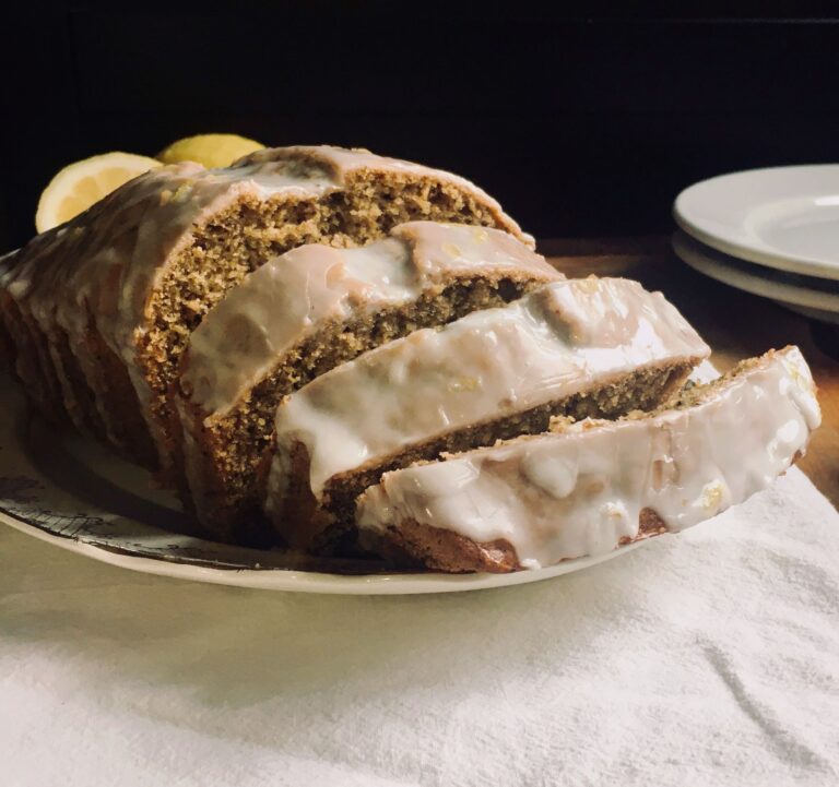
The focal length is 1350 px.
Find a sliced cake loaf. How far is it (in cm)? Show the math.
Pixel: (597, 478)
Opposite edges: (367, 544), (816, 413)
Size in the image = √((816 - 367)² + (544 - 413)²) = 468 px
Actual size ≈ 11.0 cm
Distance from the camera = focal length × actual size / size in the image = 1350 × 11.0 / 468 = 31.7 cm
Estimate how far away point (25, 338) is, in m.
0.41
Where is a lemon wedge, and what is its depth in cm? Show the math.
Pixel: (86, 186)
Opposite edges: (35, 215), (146, 156)
Size in the image = √((146 - 35)² + (215 - 156)²) = 126 px
Actual size ≈ 4.8 cm
Distance from the camera = focal length × actual size / size in the image = 1350 × 4.8 / 126 = 51.4 cm
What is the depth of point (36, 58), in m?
0.69
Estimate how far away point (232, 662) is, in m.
0.32
